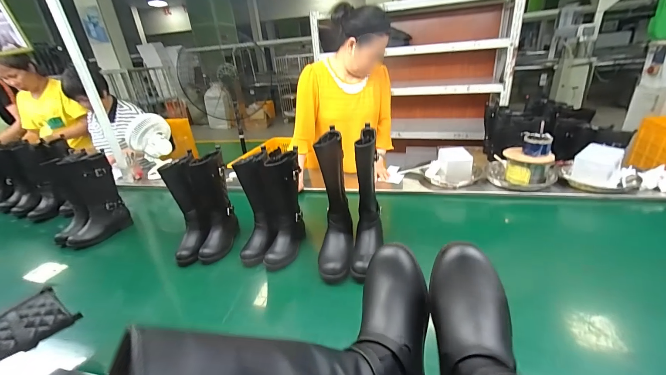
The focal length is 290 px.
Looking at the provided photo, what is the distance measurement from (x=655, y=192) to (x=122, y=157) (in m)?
2.269

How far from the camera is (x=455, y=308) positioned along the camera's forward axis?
34.7cm

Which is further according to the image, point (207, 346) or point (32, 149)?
point (32, 149)

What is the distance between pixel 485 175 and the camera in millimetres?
1203

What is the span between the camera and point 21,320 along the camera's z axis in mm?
538

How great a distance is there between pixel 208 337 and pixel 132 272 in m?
1.280

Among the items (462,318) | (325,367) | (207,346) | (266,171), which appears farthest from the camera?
(266,171)

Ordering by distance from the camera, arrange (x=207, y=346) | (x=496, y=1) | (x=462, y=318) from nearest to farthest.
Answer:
1. (x=207, y=346)
2. (x=462, y=318)
3. (x=496, y=1)

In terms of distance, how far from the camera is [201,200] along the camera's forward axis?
0.930 meters

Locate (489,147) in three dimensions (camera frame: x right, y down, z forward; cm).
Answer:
(96.5, -24.9, 180.2)

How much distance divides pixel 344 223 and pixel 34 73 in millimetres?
2373

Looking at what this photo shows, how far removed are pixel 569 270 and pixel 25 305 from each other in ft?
5.245

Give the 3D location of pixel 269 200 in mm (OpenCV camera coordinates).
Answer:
(-199, 42, 918)

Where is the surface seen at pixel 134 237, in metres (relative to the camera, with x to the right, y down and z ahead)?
(-0.813, 0.206, 1.196)

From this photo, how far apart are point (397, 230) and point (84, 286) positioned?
53.80 inches

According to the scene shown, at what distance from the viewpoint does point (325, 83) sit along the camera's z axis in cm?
124.0

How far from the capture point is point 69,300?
3.441ft

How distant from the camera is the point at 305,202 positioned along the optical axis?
135.1cm

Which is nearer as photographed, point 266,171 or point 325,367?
point 325,367

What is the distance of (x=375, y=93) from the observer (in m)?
1.304

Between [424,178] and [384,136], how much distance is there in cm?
28.0

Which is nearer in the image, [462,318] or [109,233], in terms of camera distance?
[462,318]

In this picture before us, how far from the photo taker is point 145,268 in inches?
49.54
